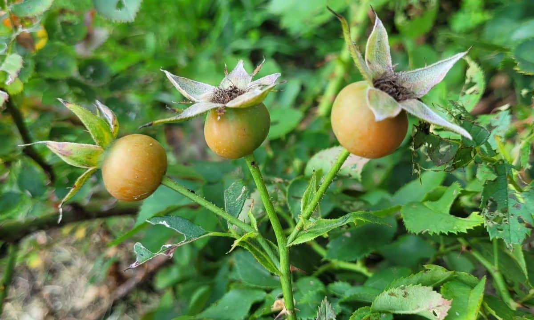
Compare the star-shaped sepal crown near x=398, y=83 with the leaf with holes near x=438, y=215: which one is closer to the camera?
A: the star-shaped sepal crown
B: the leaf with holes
A
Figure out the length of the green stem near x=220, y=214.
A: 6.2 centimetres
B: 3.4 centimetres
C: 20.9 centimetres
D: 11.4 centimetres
B
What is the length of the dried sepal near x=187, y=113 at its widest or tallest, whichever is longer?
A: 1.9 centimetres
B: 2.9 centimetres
A
